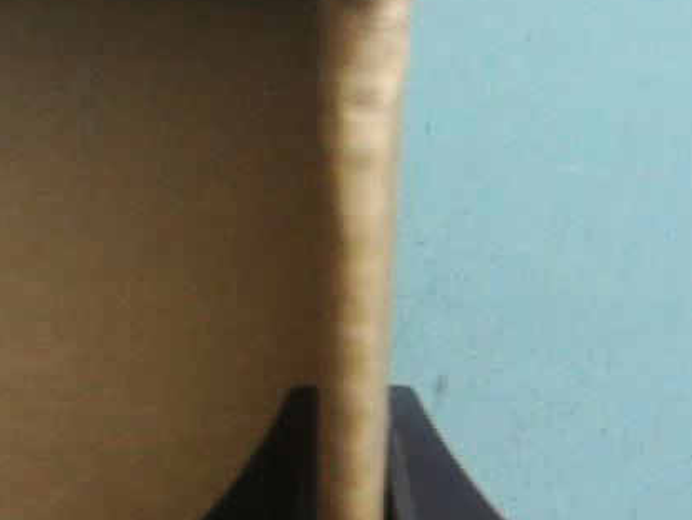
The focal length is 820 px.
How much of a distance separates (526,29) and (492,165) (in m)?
0.091

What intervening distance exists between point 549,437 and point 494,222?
116 mm

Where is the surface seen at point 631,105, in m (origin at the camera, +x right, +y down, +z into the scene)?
(0.166, -0.090, 0.479)

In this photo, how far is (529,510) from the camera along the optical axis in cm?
41.3

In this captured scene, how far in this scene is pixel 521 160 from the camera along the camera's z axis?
46.3 centimetres

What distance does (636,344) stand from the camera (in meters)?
0.441

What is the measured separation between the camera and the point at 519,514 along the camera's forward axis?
0.412 m

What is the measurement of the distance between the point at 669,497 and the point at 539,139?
20.0 cm

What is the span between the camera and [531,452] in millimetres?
421

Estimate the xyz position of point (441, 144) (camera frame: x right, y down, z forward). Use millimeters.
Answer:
(54, -65, 461)

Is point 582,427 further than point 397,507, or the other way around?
point 582,427

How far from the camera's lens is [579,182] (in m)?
0.463

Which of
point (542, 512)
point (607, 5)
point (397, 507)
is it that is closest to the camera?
point (397, 507)

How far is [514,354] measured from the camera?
43.4cm

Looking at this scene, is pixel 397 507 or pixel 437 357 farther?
pixel 437 357

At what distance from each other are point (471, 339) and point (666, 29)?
0.750ft

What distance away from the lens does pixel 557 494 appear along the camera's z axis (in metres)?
0.416

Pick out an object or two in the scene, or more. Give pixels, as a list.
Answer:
- box (347, 169)
